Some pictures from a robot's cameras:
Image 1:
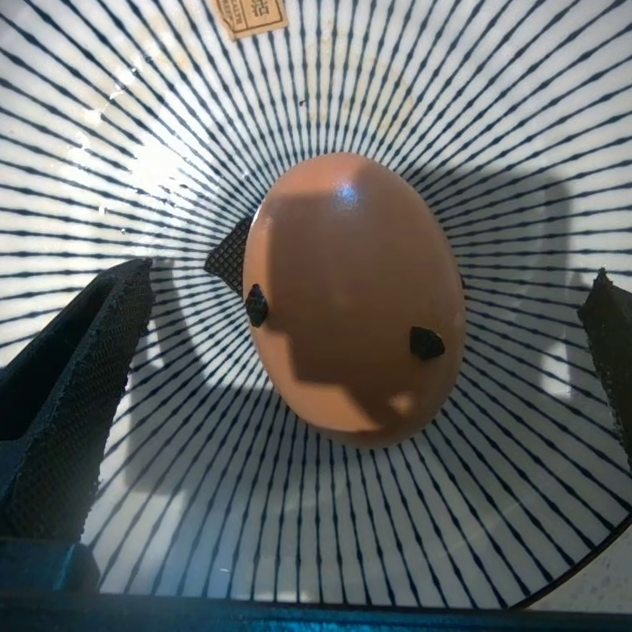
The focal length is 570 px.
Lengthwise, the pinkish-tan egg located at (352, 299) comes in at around 5.7 cm.
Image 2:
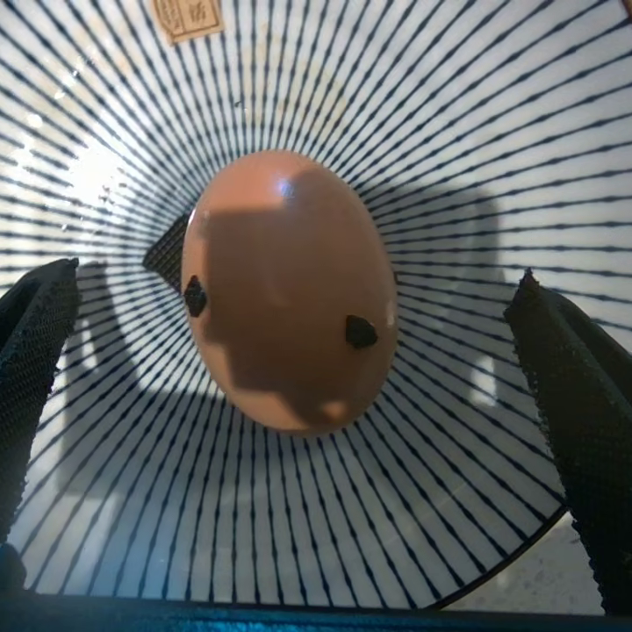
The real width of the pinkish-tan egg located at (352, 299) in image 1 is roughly 4.0 cm.
